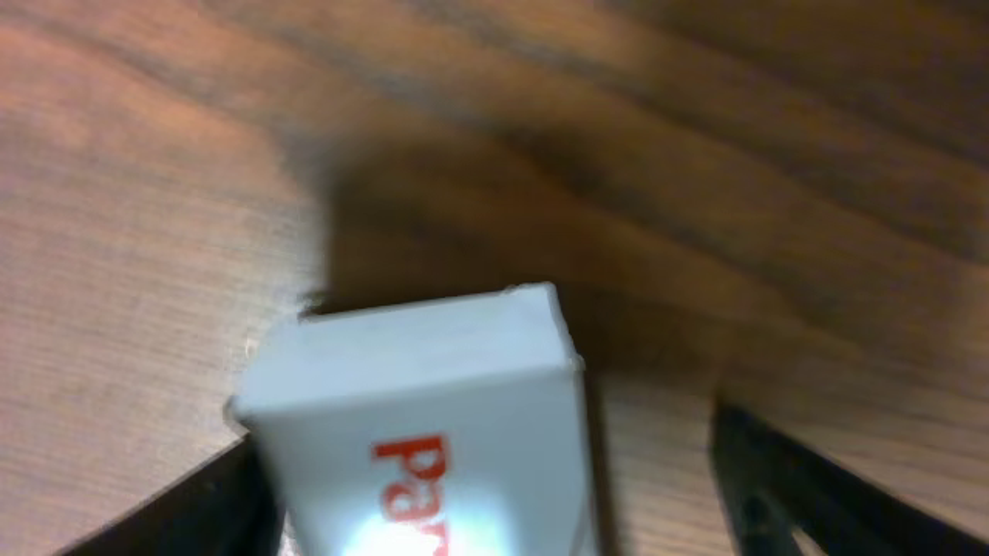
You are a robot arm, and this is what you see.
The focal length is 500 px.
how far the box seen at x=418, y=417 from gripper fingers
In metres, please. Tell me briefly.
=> Something like 0.032 m.
